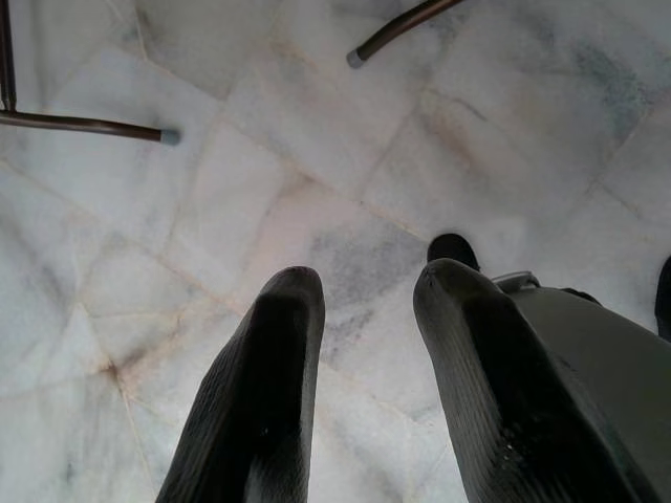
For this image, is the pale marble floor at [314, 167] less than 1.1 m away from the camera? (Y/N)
Y
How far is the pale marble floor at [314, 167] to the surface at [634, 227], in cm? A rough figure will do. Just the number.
48
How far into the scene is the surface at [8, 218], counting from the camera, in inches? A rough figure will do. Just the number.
32
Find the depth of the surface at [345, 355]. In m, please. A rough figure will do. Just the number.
0.68
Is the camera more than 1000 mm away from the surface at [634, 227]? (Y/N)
N
